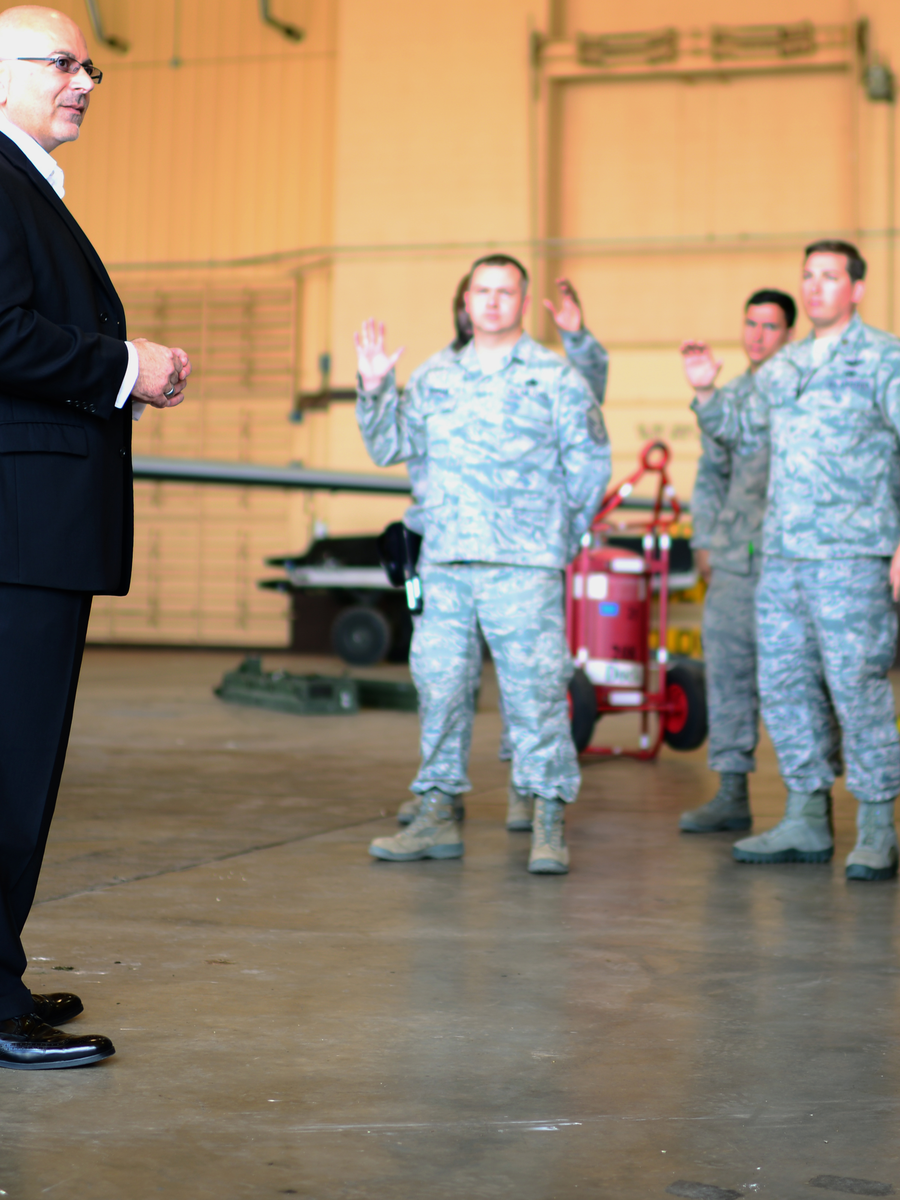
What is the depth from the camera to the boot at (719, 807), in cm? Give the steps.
Opposite edges: (679, 820), (751, 819)
Actual span parallel to the image plane ≈ 25.0 cm
Apparent span = √((751 − 679)² + (820 − 819)²) = 72 px
Focal length ≈ 2200 px
Distance = focal length × actual span ÷ apparent span = 2200 × 25.0 ÷ 72 = 763.9 cm
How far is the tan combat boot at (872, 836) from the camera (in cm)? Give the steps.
Opposite edges: (872, 801), (872, 881)
Actual span parallel to the image plane ≈ 22.9 cm
Apparent span = 881 − 801 = 80 px
Distance = focal length × actual span ÷ apparent span = 2200 × 22.9 ÷ 80 = 629.8 cm
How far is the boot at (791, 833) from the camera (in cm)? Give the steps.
Opposite edges: (733, 845), (833, 845)
Actual span parallel to the image plane ≈ 30.2 cm
Apparent span = 833 − 733 = 100 px
Distance = focal length × actual span ÷ apparent span = 2200 × 30.2 ÷ 100 = 664.4 cm
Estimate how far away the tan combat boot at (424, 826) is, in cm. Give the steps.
Opposite edges: (369, 848), (464, 848)
Actual span parallel to the image plane ≈ 27.8 cm
Apparent span = 464 − 369 = 95 px
Distance = focal length × actual span ÷ apparent span = 2200 × 27.8 ÷ 95 = 643.8 cm
